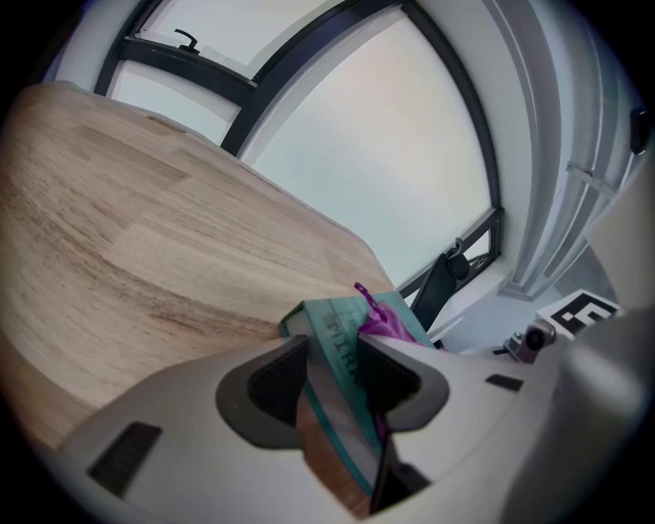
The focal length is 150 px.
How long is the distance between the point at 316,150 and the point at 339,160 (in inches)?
4.27

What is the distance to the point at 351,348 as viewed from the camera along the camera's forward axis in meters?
0.111

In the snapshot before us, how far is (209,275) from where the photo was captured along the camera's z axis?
104 millimetres

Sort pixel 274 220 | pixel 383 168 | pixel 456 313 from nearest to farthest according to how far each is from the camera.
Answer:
pixel 274 220
pixel 383 168
pixel 456 313

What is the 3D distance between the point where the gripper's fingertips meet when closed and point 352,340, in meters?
0.014

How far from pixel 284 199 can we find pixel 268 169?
0.462 m

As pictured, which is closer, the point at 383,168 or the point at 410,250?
the point at 383,168

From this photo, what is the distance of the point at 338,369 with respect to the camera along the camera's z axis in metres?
0.085

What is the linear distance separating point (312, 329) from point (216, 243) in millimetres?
116

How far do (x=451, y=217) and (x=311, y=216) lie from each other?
3.507 ft

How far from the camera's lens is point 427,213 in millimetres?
852

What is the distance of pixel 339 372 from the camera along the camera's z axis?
0.277ft

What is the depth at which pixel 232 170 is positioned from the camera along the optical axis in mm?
225

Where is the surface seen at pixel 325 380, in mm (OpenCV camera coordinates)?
(-2, 81, 91)

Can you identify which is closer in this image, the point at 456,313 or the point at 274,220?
the point at 274,220

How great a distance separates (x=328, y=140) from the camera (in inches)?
22.16

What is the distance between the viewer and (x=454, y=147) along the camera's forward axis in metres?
0.583

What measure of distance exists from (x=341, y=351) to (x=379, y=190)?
2.662ft

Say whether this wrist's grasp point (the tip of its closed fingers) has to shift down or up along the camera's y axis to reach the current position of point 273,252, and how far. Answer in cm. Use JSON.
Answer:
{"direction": "up", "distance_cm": 6.5}

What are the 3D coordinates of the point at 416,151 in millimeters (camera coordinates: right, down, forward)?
(433, -545, 609)

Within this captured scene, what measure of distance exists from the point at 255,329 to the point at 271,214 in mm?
177

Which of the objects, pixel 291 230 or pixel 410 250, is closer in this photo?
pixel 291 230

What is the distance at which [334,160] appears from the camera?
622 mm

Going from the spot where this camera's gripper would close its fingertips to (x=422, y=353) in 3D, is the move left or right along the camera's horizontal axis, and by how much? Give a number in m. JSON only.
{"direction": "right", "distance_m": 0.038}

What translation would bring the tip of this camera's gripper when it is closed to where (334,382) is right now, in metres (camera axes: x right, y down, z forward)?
(-0.005, 0.018, -0.032)

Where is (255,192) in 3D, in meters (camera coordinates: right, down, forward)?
(-0.122, -0.116, 0.233)

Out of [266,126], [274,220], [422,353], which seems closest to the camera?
[422,353]
